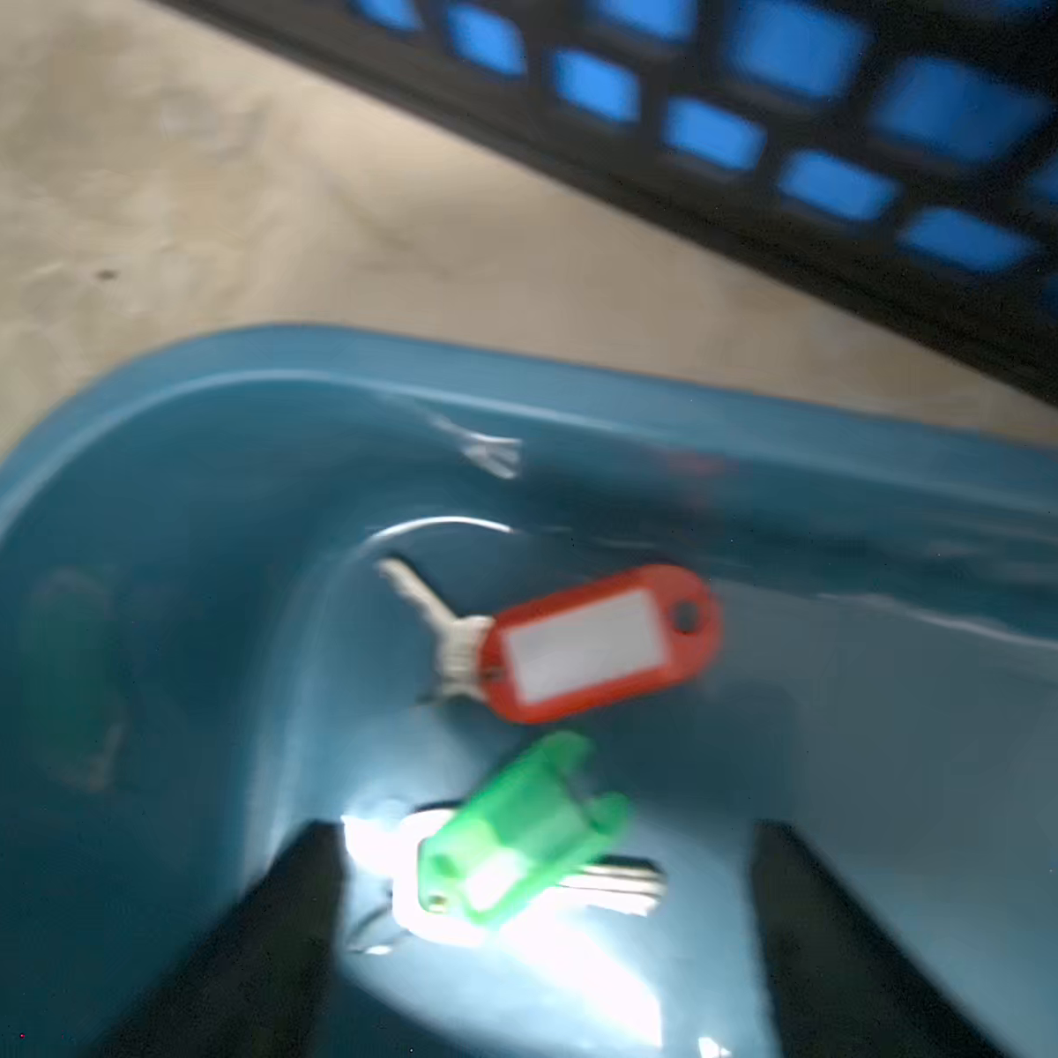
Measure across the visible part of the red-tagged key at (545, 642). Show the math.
Actual span ≈ 5.7 cm
Endpoints: (438, 640), (717, 647)
Apparent span = √((717 - 438)² + (647 - 640)²) = 279 px
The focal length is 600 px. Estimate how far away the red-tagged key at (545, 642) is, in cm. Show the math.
Distance from the camera = focal length × actual span / apparent span = 600 × 5.7 / 279 = 12.3 cm
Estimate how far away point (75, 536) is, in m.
0.078
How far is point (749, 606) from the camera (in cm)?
11.9
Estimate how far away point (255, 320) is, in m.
0.137
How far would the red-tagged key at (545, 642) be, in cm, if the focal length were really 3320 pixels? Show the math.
Distance from the camera = focal length × actual span / apparent span = 3320 × 5.7 / 279 = 67.8 cm
